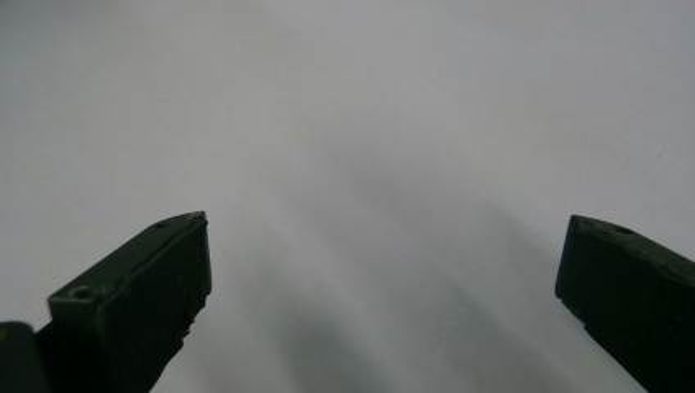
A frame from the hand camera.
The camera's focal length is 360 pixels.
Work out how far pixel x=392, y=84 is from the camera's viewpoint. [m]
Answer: 0.18 metres
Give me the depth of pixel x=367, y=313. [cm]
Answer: 12 centimetres
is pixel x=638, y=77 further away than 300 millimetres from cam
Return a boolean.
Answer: False
